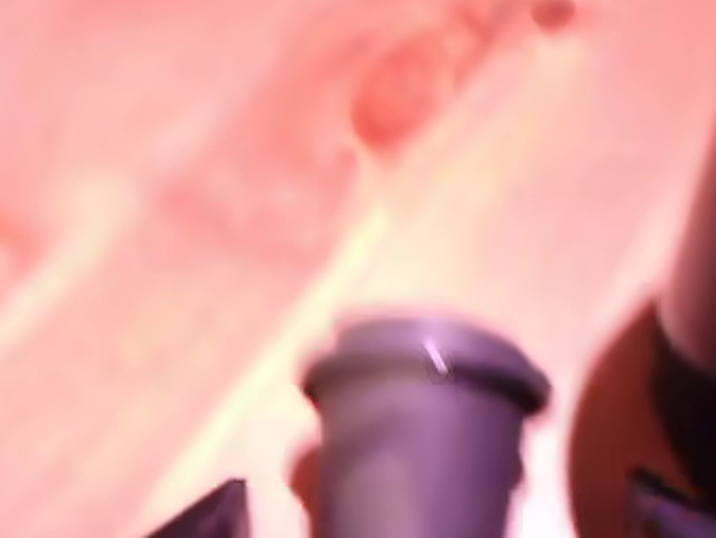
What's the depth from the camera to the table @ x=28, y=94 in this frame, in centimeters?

Roughly 20.6cm.

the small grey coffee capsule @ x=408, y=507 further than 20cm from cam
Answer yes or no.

no

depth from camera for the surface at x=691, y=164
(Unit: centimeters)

18.4cm or so.

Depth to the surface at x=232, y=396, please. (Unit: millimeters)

Somewhere near 159mm.

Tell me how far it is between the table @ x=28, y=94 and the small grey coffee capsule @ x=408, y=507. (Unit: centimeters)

Somewhere around 13.1cm.

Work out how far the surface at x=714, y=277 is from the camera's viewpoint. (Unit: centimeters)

12.3cm.

